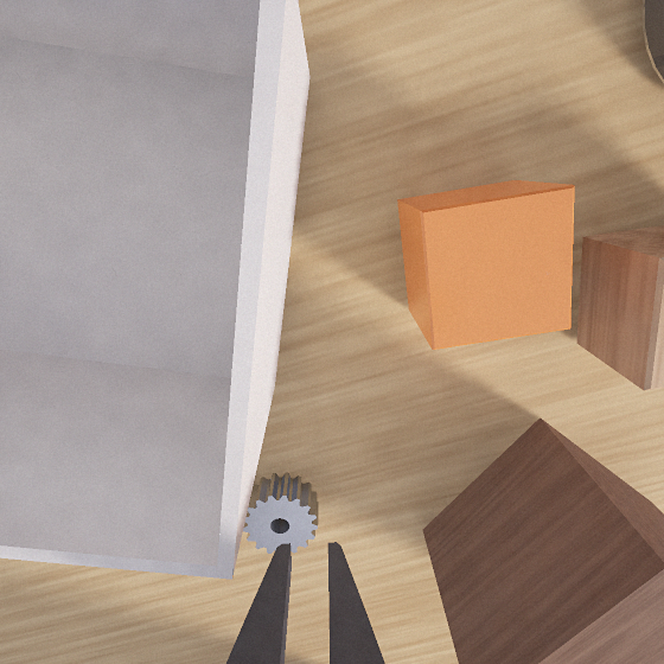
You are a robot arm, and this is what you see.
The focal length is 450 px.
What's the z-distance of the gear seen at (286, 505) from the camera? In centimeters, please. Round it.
14 centimeters

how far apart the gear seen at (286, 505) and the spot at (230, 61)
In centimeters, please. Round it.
12 centimeters

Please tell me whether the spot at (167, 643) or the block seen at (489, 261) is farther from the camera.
the spot at (167, 643)

